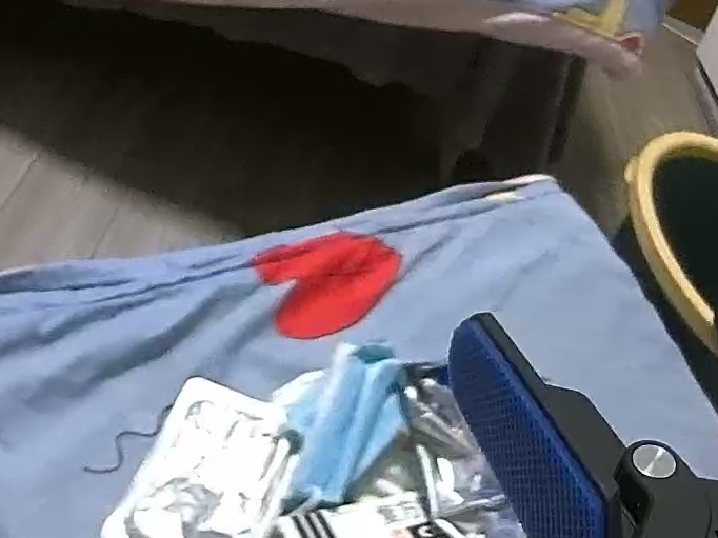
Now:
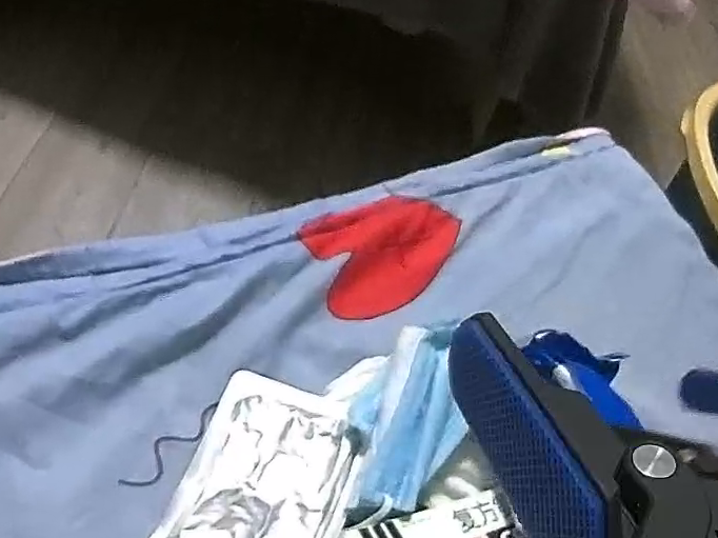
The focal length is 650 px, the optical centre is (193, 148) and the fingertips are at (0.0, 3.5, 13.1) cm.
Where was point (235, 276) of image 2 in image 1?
[192, 296]
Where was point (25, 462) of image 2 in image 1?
[3, 448]
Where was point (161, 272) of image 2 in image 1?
[128, 289]
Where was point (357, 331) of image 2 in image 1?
[301, 347]
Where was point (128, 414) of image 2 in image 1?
[94, 411]
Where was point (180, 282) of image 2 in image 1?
[144, 299]
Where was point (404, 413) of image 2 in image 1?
[334, 419]
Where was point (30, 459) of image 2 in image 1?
[6, 445]
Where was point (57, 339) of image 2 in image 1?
[36, 343]
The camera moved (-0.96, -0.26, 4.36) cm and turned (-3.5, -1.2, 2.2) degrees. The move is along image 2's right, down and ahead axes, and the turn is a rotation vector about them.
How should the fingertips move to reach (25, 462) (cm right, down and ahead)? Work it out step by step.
Same point in image 1: (3, 448)
Lens distortion: significant, but it mostly cancels in the depth
With the camera's turn undone = (3, 448) rotated by (3.5, 1.2, -2.2) degrees = (33, 406)
Shift in y = 406 - 462 = -56 px
Pixels from centre = 406 - 148 = 258 px
Depth = (focal length · move down - pixels from centre · move ahead) / shift = (650 · (-0.26) - 258 · 4.36) / (-56) = (-169 - 1124.88) / (-56) = -1293.88 / (-56) = 23.1 cm
Right of the camera ≈ -6.6 cm
Down from the camera ≈ 12.5 cm
From the fingertips = (right, down, depth) - fingertips = (-6.6, 12.5, 23.1) - (0.0, 3.5, 13.1) = (-6.6, 9.0, 10.0) cm
Is that point where the fingertips would close? no
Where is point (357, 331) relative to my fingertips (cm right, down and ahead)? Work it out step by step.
Same point in image 1: (301, 347)
Lens distortion: too large to triangulate
Depth by eye ≈ 29.0 cm
Right of the camera ≈ 7.7 cm
Down from the camera ≈ 8.6 cm
From the fingertips = (right, down, depth) - fingertips = (7.7, 8.6, 29.0) - (0.0, 3.5, 13.1) = (7.7, 5.1, 15.9) cm
Is that point where the fingertips would close? no
